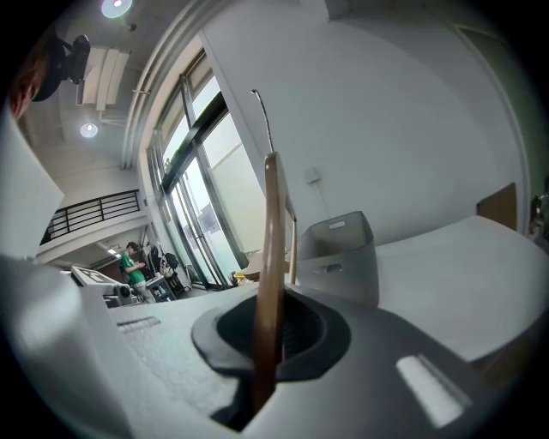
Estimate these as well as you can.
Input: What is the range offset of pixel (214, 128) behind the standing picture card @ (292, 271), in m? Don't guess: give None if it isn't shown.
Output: None
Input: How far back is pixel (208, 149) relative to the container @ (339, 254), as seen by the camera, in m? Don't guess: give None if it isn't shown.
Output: I'd say 1.37 meters.
